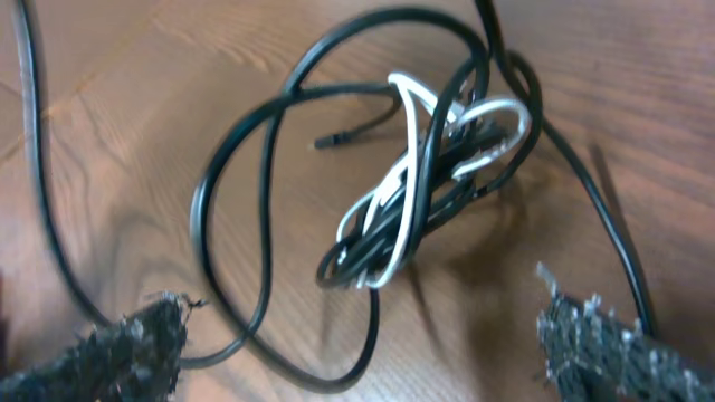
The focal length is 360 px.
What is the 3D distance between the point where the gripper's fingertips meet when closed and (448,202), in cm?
8.1

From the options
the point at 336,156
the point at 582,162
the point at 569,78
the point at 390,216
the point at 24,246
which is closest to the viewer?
the point at 390,216

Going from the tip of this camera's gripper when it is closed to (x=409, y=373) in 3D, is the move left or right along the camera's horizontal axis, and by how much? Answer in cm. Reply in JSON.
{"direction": "right", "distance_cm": 2.7}

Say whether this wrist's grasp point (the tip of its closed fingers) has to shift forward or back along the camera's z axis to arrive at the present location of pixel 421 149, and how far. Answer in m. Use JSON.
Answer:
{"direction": "forward", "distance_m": 0.018}

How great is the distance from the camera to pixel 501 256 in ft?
0.601

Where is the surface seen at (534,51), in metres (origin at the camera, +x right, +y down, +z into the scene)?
(0.120, -0.098, 0.240)

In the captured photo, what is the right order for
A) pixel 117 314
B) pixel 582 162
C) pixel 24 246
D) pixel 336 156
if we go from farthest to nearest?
1. pixel 24 246
2. pixel 117 314
3. pixel 336 156
4. pixel 582 162

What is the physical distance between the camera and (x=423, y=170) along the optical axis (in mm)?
112

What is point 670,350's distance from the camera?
5.40 inches

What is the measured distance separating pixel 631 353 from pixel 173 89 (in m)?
0.537

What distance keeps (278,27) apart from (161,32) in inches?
13.24

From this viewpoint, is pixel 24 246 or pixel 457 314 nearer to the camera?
pixel 457 314

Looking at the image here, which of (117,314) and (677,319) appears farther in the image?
(117,314)

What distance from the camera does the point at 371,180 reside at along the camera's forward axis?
247 mm

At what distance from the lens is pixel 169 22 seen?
650 millimetres

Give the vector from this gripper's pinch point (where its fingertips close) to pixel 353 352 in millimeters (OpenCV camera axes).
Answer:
(0, 47, 98)

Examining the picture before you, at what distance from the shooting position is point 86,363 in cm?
6.7

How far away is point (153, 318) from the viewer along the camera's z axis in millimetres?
85

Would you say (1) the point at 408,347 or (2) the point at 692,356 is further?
(1) the point at 408,347

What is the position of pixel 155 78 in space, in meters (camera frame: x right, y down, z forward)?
(-0.296, -0.180, 0.537)

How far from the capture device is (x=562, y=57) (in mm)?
227

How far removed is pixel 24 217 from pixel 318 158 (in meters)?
0.486

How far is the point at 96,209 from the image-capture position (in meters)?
0.410

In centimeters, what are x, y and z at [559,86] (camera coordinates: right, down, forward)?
(12.4, -6.8, 21.8)

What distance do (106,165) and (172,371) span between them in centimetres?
46.3

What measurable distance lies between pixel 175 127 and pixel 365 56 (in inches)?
9.67

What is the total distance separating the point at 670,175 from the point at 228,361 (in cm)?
25.9
